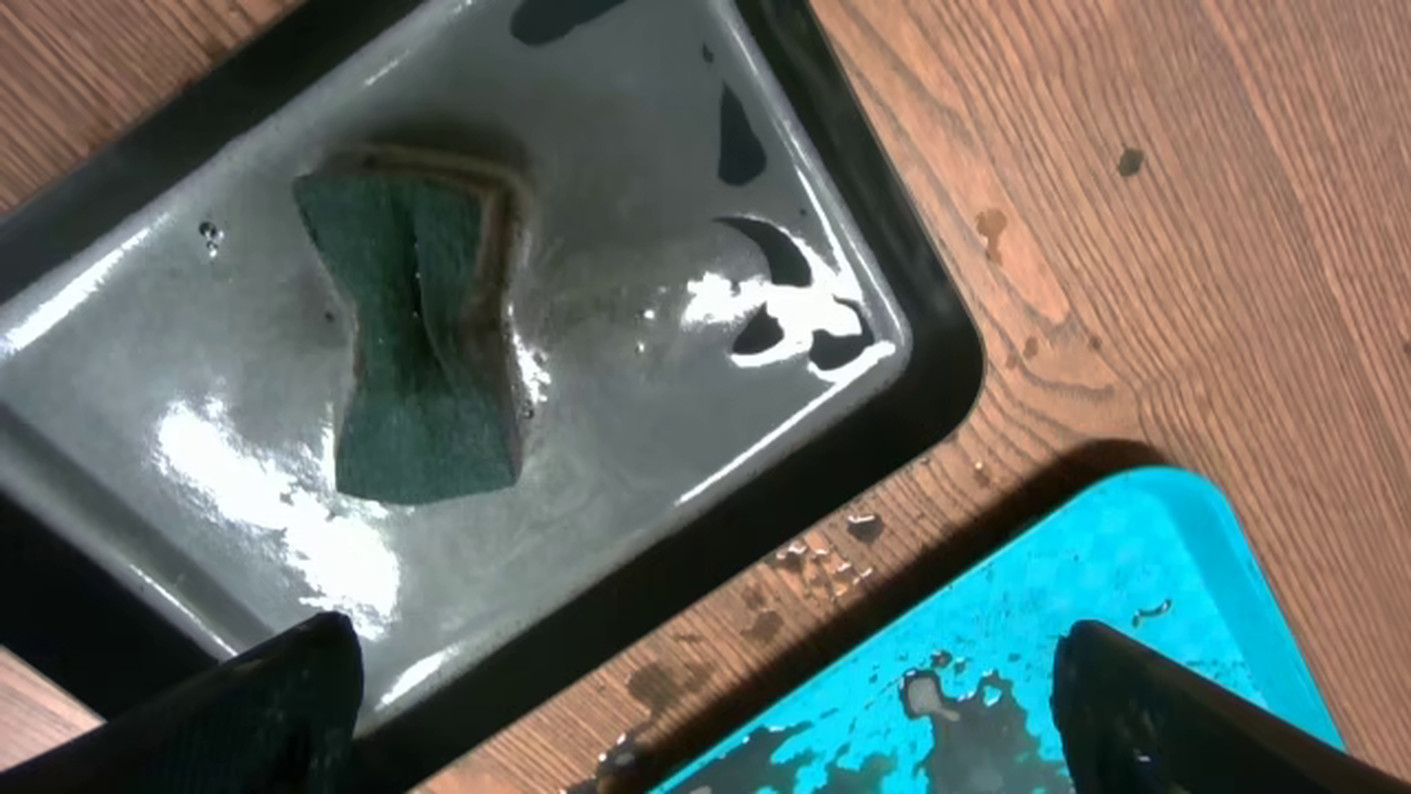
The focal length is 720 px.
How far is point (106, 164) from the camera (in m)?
0.17
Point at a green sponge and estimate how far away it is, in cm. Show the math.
Pixel: (404, 223)
Endpoints: (394, 167), (438, 500)
Size in the image = √((438 − 394)² + (500 − 167)²) = 336 px
Real size ≈ 9.0 cm
Depth = focal length × real size / size in the image = 720 × 9.0 / 336 = 19.3 cm
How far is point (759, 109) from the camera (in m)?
0.21
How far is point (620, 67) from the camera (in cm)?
20.2
